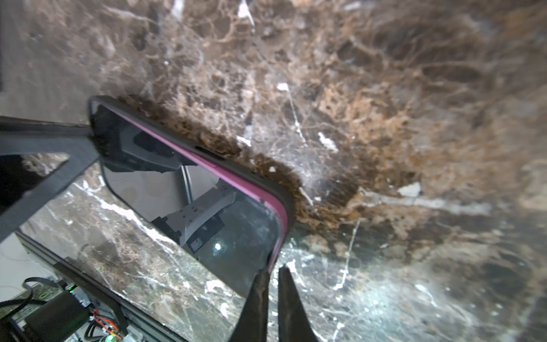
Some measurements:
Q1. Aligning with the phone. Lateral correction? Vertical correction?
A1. 1.1 inches left, 0.8 inches up

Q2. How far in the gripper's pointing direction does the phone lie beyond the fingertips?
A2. 0.9 inches

